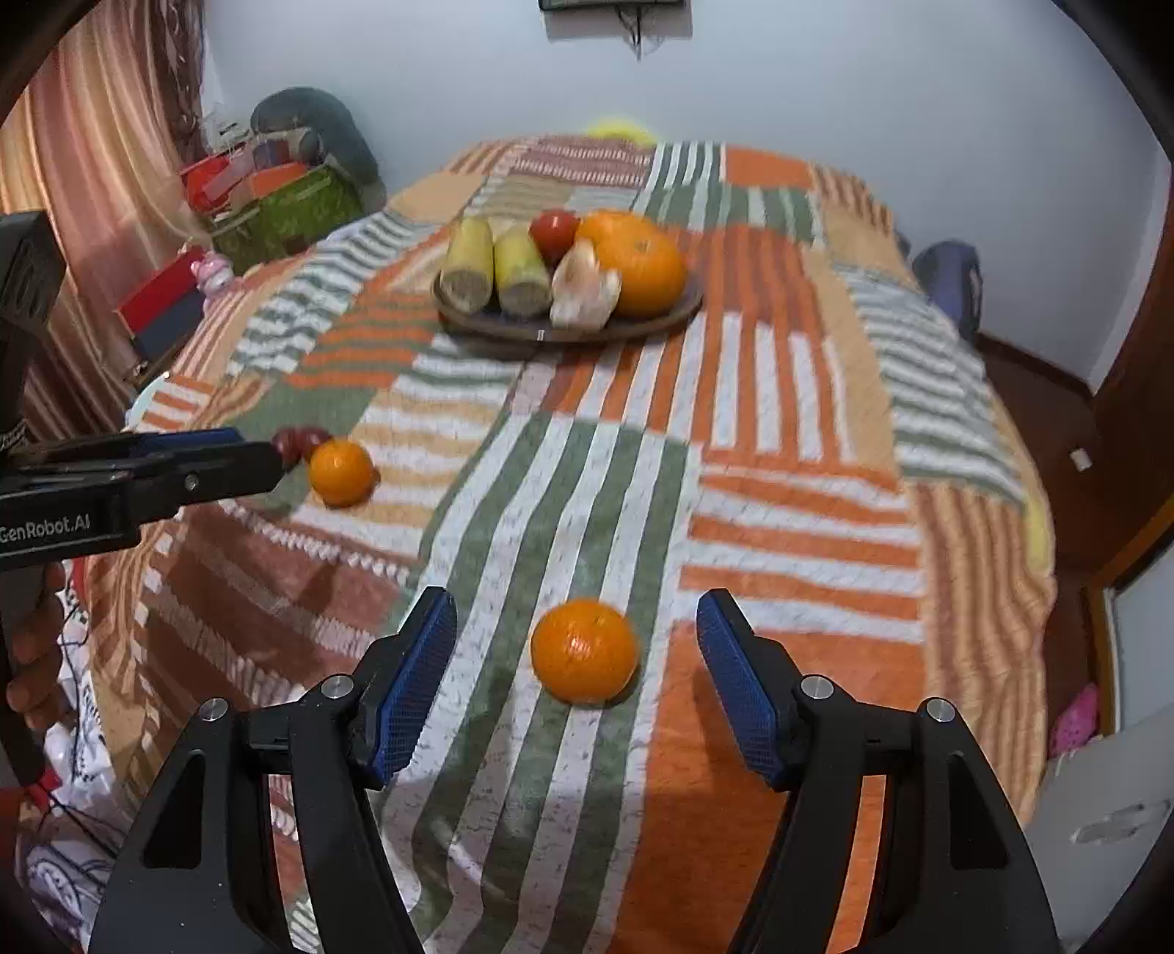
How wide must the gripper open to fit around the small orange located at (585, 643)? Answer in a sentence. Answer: A grasp on the small orange located at (585, 643) requires a jaw opening of about 3.5 cm.
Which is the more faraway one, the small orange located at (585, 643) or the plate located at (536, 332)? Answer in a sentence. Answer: Given the small orange located at (585, 643) and the plate located at (536, 332), the farther one from the lens is the plate.
